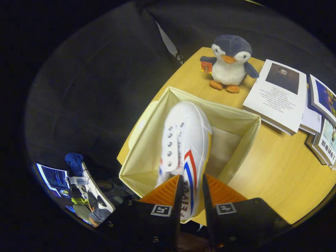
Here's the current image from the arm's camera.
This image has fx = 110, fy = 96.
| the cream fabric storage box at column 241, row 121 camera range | 18.2cm |
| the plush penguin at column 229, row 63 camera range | 21.9cm |
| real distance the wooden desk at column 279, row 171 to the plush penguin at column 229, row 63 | 39.1cm |
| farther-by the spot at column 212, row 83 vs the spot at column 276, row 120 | 18.2cm |
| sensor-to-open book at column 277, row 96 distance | 19.3cm |
